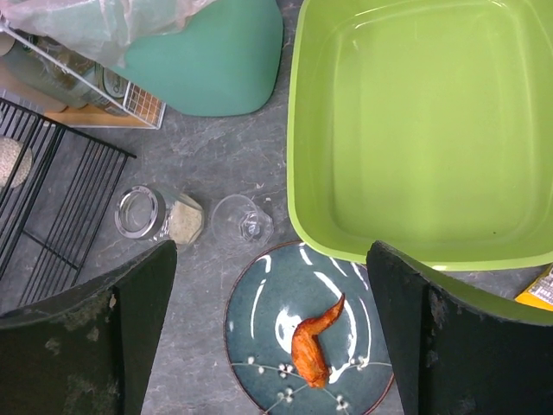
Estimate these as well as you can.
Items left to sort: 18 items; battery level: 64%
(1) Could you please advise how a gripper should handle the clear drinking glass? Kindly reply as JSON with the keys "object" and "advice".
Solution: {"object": "clear drinking glass", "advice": "Grip it gently and evenly by its sides, keep it steady, and avoid knocking it against nearby items, as it may break."}
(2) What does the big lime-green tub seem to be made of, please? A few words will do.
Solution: Smooth, glossy plastic
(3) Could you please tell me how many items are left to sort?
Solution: There are 18 items left to sort.
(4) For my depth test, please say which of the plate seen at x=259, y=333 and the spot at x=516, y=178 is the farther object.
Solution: plate seen at x=259, y=333
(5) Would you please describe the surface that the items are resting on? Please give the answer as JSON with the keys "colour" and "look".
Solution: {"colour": "grey", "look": "a flat, mottled surface resembling stone or concrete"}
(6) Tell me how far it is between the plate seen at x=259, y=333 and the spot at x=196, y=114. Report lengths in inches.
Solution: 13.1
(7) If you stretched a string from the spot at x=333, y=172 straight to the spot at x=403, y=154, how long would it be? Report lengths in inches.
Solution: 3.5
